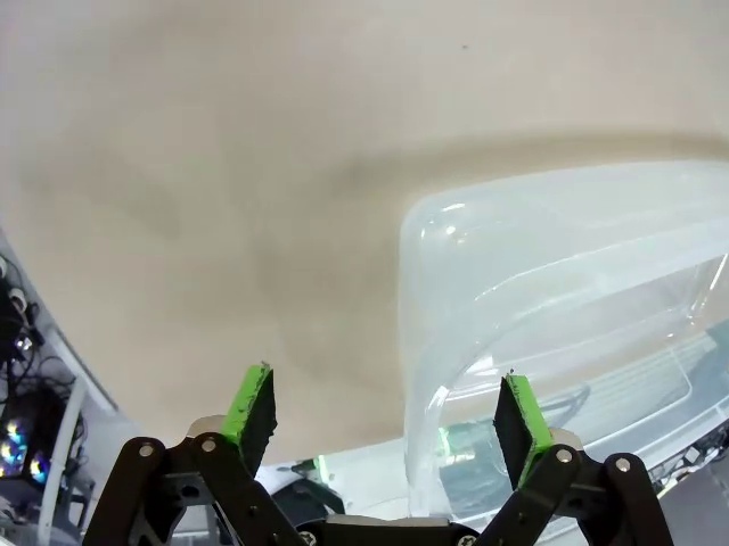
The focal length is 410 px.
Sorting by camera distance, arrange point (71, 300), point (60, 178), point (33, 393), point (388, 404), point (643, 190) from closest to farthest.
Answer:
point (60, 178), point (71, 300), point (643, 190), point (388, 404), point (33, 393)

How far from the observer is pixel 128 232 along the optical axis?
0.555 ft

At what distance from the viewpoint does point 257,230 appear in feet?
0.597

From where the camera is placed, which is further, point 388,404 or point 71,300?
point 388,404

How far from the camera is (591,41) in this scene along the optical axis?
0.150 m

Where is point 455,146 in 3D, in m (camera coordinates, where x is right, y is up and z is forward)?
(0.040, 0.059, 0.174)

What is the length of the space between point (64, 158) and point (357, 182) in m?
0.133

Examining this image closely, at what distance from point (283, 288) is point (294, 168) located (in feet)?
0.206

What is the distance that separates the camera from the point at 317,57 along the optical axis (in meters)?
0.142

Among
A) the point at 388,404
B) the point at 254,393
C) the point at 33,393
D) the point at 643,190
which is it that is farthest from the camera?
the point at 33,393

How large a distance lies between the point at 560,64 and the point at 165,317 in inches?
9.17

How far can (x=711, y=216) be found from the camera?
0.228 m

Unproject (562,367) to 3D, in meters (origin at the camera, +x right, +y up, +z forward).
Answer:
(0.153, -0.069, 0.291)

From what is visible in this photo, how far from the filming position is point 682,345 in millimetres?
324

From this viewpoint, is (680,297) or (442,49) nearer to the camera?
(442,49)

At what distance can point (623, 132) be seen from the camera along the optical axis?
0.181m

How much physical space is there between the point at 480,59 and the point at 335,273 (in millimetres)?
121

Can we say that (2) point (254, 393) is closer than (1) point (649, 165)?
Yes

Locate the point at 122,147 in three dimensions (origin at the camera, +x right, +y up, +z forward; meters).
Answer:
(-0.101, 0.055, 0.146)

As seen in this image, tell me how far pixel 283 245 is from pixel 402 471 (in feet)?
0.984

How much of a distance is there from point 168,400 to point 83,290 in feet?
0.313

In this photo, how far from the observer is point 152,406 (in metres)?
0.241

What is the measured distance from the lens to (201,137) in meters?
0.152
